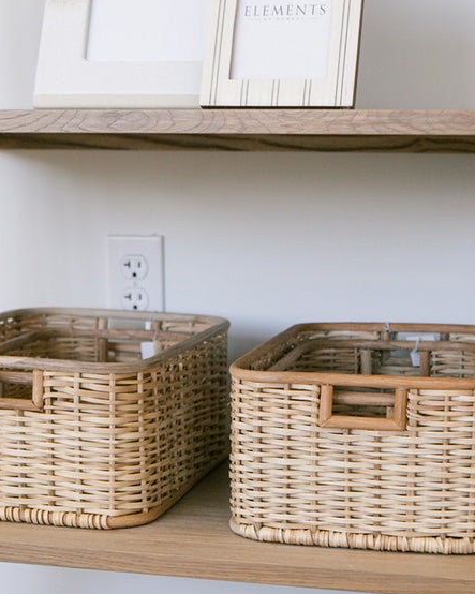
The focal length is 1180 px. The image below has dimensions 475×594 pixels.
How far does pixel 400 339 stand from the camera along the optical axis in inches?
51.1

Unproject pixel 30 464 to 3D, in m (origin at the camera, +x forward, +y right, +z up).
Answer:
(1.09, -0.19, -0.15)

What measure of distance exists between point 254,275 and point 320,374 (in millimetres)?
416

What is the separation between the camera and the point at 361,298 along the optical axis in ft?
4.55

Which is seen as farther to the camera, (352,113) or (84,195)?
(84,195)

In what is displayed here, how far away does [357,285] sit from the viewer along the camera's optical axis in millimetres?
1385

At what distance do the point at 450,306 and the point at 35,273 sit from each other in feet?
1.67

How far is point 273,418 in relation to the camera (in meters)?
1.04

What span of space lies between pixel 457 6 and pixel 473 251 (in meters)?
0.27

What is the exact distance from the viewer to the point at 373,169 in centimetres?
137

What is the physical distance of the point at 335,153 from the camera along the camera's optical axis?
1.38 m

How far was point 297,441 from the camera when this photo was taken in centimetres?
103

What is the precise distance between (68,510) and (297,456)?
0.22 metres

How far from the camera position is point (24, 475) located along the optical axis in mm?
1092

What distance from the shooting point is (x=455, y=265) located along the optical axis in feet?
4.46

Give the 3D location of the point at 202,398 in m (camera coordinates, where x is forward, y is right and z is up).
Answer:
(1.24, -0.04, -0.11)

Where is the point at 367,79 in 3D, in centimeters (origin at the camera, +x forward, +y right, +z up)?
(135, 15, 25)

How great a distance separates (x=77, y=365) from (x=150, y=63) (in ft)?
1.09

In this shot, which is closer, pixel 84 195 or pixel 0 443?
pixel 0 443

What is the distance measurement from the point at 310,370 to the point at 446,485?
0.32 meters

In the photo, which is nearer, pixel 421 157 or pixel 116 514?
pixel 116 514
